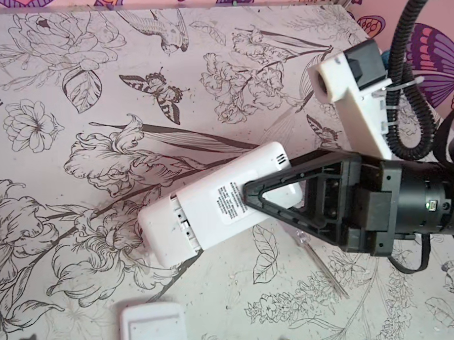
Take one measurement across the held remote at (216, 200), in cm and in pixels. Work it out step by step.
Real size ≈ 5.3 cm
Opposite edges: (204, 175), (234, 235)
Size in the image = √((234 − 204)² + (235 − 175)²) = 67 px
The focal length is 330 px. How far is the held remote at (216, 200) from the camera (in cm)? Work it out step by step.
Depth = focal length × real size ÷ size in the image = 330 × 5.3 ÷ 67 = 26.1 cm
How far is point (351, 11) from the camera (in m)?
0.85
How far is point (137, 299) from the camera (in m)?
0.30
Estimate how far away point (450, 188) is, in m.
0.25
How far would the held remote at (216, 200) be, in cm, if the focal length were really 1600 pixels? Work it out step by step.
Depth = focal length × real size ÷ size in the image = 1600 × 5.3 ÷ 67 = 126.6 cm
